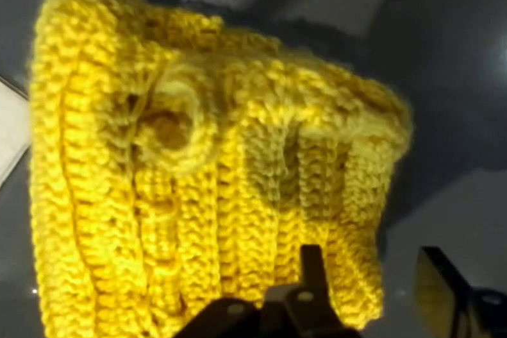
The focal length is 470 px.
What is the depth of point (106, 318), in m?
0.181
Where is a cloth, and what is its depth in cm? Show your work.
Pixel: (212, 210)
Endpoints: (29, 184), (390, 184)
Size in pixels = 390 − 29 = 361 px
Physical size ≈ 13.4 cm
Depth = focal length × physical size ÷ size in pixels = 470 × 13.4 ÷ 361 = 17.4 cm
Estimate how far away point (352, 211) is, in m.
0.186
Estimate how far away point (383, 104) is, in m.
0.173
